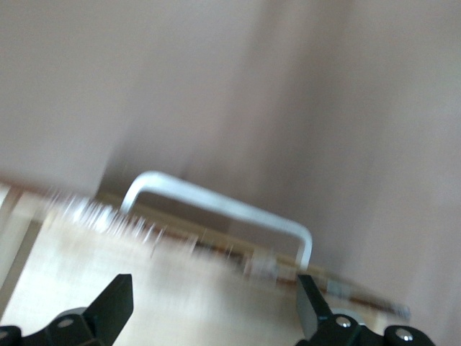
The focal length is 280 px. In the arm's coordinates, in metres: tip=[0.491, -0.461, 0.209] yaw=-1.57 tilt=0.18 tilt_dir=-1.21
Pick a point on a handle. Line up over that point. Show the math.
Handle: pixel (223, 205)
Where the gripper would land: (205, 245)
Error right in the picture ≈ 0.036 m
Error up in the picture ≈ 0.017 m
Picture right, in the arm's axes = (cos(yaw), sin(yaw)) = (cos(-1.57), sin(-1.57)) = (0.001, -1.000)
Picture up, in the arm's axes = (-sin(yaw), cos(yaw)) = (1.000, 0.001)
Move = error right × picture right + error up × picture up = 0.036 × (0.001, -1.000) + 0.017 × (1.000, 0.001) = (0.017, -0.036) m
Target = tip + move = (0.491, -0.461) + (0.017, -0.036) = (0.508, -0.497) m
Distance to move = √(0.017² + (-0.036)²) = 0.040 m
Lined up before the move (within 0.02 m)? 0.040 ≥ 0.02, so no
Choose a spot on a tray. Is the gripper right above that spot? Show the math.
Tray: pixel (143, 280)
Where the gripper would land: (205, 245)
Error right in the picture ≈ -0.055 m
Error up in the picture ≈ -0.033 m
Picture right, in the arm's axes = (cos(yaw), sin(yaw)) = (cos(-1.57), sin(-1.57)) = (0.001, -1.000)
Picture up, in the arm's axes = (-sin(yaw), cos(yaw)) = (1.000, 0.001)
Move = error right × picture right + error up × picture up = -0.055 × (0.001, -1.000) + (-0.033) × (1.000, 0.001) = (-0.033, 0.055) m
Target = tip + move = (0.491, -0.461) + (-0.033, 0.055) = (0.458, -0.406) m
Distance to move = √((-0.033)² + 0.055²) = 0.064 m
Lined up (within 0.02 m)? 0.064 ≥ 0.02, so no
